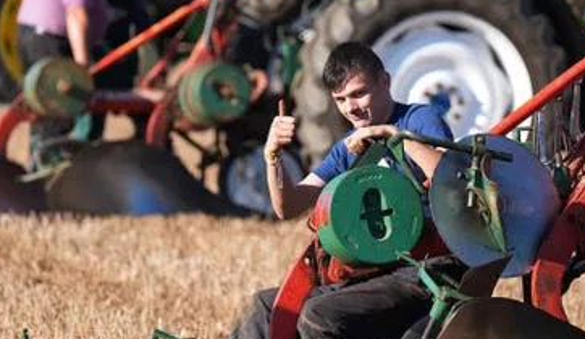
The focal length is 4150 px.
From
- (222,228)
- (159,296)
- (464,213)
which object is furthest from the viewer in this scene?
(222,228)

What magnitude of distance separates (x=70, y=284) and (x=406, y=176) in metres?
6.25

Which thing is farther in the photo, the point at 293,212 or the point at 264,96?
the point at 264,96

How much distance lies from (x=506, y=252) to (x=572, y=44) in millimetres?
11054

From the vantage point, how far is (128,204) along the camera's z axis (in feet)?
62.1

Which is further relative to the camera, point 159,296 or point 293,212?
point 159,296

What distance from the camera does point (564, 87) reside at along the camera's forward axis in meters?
10.5

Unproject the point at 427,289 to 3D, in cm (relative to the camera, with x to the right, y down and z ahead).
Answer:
(33, 29, 1003)

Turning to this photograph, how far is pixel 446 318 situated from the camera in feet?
31.3

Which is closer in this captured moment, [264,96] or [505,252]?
[505,252]

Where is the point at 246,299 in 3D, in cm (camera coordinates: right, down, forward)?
(-17, 47, 1510)

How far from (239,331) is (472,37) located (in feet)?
31.8

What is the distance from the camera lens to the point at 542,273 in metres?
9.86

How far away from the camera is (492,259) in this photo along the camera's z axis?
9.62 meters

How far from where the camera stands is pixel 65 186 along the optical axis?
1885 cm

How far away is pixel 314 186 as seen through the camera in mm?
10563

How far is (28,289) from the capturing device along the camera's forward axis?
15216mm

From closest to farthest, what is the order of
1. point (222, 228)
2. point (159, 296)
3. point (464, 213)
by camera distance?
point (464, 213)
point (159, 296)
point (222, 228)

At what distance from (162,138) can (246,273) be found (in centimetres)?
372

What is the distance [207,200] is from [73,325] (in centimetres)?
546

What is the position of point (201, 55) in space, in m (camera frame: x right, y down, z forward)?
(-0.45, -0.56, 20.33)

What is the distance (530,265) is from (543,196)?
17 centimetres

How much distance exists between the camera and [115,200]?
18878 millimetres
